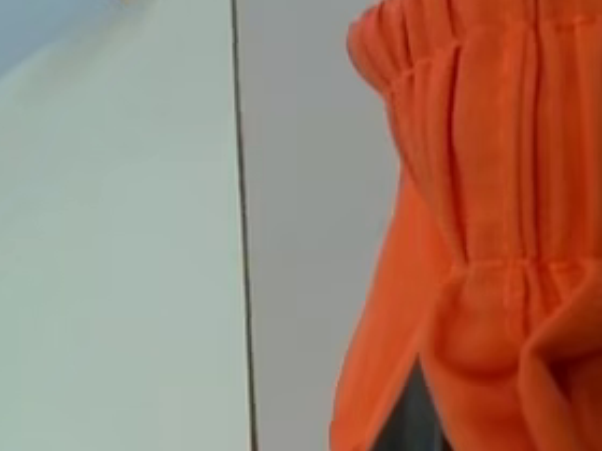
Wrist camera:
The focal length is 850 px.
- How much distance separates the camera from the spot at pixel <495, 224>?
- The depth is 68 mm.
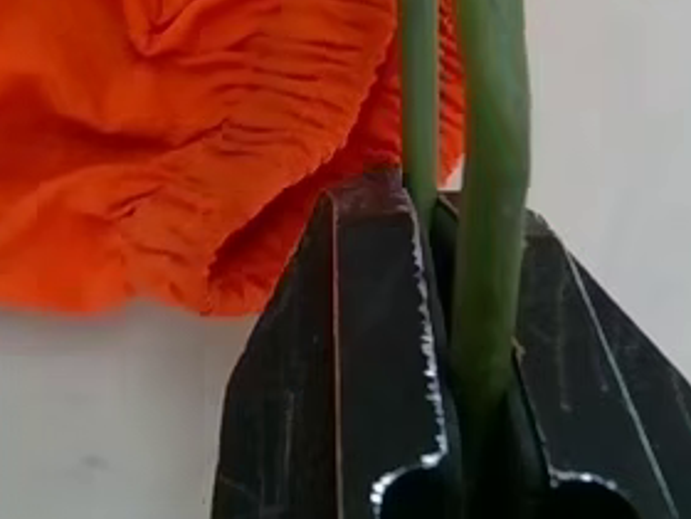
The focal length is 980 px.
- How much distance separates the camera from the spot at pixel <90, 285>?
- The depth is 120 mm.
